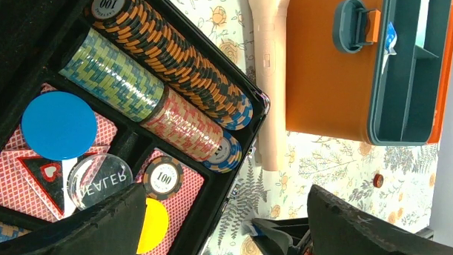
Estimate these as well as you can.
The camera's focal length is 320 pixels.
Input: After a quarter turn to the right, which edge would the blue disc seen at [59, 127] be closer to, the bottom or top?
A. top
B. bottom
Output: A.
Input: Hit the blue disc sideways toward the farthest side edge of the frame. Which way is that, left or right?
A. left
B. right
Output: B.
